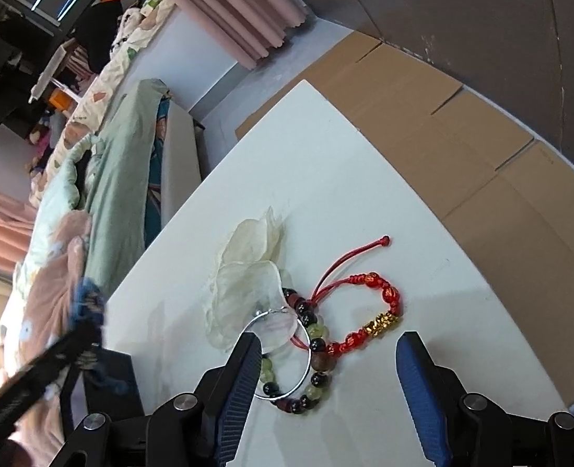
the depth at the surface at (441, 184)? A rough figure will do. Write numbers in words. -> Six hundred twenty-five millimetres
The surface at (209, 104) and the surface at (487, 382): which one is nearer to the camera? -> The surface at (487, 382)
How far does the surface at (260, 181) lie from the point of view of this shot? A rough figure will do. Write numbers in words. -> Two hundred forty-eight millimetres
